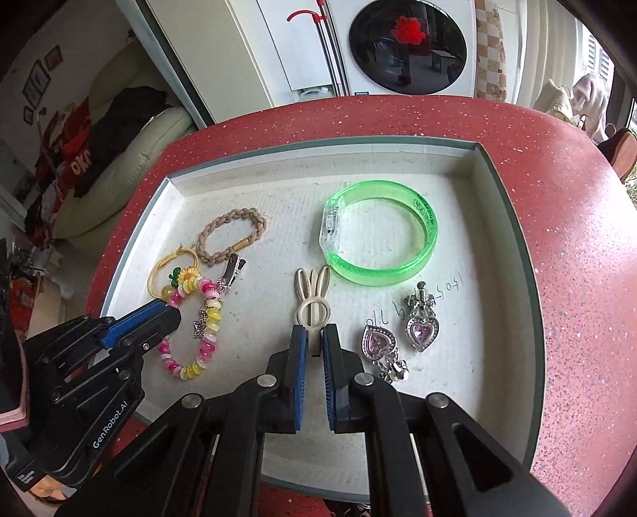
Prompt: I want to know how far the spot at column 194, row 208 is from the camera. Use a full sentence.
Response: From where the picture was taken, the spot at column 194, row 208 is about 0.219 meters away.

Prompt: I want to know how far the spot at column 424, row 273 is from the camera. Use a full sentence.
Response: From where the picture was taken, the spot at column 424, row 273 is about 0.132 meters away.

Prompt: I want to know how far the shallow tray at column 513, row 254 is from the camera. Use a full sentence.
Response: From where the picture was taken, the shallow tray at column 513, row 254 is about 0.101 meters away.

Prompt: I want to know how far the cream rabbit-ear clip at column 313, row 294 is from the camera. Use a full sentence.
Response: From where the picture was taken, the cream rabbit-ear clip at column 313, row 294 is about 0.142 meters away.

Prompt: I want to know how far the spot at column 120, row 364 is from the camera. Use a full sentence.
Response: From where the picture was taken, the spot at column 120, row 364 is about 0.098 meters away.

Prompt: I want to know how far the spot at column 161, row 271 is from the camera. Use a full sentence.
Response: From where the picture was taken, the spot at column 161, row 271 is about 0.191 meters away.

